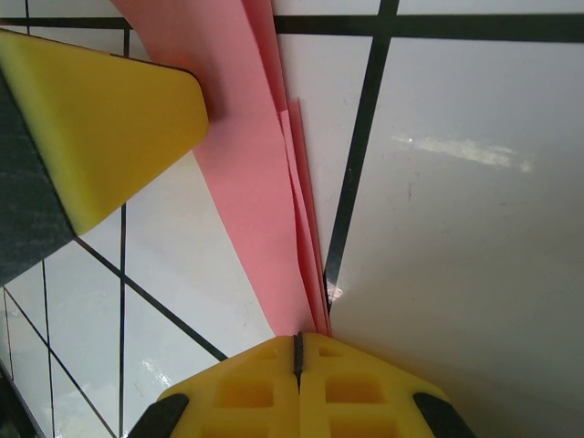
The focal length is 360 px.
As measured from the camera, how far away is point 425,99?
2.64 inches

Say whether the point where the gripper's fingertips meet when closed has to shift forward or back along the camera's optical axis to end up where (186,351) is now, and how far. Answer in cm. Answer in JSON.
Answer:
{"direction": "forward", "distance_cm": 4.0}

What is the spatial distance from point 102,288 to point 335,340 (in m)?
0.14

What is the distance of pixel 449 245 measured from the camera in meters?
0.07

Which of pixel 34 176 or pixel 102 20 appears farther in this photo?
pixel 102 20

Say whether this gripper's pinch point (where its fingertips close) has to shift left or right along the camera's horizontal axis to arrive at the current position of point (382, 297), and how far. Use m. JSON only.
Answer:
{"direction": "right", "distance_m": 0.018}

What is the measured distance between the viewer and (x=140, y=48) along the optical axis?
0.12 metres

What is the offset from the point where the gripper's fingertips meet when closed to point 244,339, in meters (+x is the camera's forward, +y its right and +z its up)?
(0.018, -0.017, -0.002)

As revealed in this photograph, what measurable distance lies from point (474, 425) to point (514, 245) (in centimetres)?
3.7

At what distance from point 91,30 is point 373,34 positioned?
125mm

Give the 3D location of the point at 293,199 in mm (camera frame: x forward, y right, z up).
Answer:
(88, 0, 6)

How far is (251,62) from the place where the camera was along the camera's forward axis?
85mm

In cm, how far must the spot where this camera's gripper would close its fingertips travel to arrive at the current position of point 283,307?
1.3

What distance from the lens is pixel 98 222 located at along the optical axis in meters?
0.07

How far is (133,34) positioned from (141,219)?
2.60 inches

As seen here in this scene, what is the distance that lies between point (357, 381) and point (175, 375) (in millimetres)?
96

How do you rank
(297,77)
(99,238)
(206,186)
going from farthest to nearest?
(99,238) → (206,186) → (297,77)

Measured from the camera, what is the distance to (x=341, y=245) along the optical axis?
0.274 feet

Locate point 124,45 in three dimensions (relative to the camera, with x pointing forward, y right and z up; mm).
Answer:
(129, -60, 64)

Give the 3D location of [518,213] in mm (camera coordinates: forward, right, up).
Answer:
(60, 38, 2)

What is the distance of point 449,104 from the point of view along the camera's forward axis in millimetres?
65

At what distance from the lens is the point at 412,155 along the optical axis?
70 mm

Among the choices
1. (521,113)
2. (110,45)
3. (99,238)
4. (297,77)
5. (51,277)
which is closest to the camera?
(521,113)

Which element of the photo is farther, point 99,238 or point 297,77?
point 99,238

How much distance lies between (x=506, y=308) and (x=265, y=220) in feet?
0.19

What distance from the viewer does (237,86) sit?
0.09m

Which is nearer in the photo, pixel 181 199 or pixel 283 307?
pixel 283 307
